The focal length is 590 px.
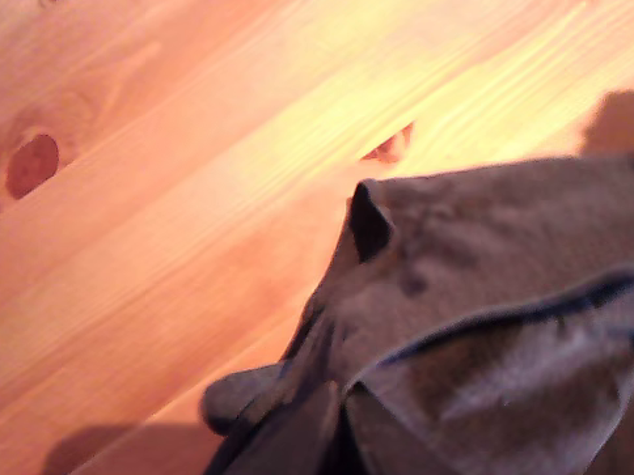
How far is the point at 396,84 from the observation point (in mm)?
312

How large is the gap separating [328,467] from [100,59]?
1.011 feet

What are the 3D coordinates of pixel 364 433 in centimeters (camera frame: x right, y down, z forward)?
(0.8, 3.4, 10.2)

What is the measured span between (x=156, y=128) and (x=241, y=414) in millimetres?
162

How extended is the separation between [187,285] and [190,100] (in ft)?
0.340

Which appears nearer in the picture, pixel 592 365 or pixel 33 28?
pixel 592 365

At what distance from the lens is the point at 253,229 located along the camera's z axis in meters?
0.305

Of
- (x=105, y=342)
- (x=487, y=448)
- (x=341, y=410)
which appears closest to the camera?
(x=341, y=410)

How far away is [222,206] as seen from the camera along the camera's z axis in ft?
1.024

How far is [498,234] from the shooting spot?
26.8cm

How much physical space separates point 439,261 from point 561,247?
2.10 inches

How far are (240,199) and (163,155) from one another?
52mm

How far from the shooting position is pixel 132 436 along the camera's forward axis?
0.289m

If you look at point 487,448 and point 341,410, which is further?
point 487,448

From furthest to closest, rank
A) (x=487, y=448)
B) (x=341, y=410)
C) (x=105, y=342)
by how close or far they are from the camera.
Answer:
(x=105, y=342)
(x=487, y=448)
(x=341, y=410)

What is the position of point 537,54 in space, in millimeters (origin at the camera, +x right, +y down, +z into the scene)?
(111, -92, 303)

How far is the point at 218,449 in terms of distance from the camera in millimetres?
275

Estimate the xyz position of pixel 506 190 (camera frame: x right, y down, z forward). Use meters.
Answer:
(0.089, -0.022, 0.279)

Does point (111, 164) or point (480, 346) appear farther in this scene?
point (111, 164)

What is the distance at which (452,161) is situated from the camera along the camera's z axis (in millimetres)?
296

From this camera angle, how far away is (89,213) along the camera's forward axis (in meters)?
0.324

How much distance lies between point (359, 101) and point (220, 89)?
77mm

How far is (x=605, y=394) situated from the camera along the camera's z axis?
246 millimetres
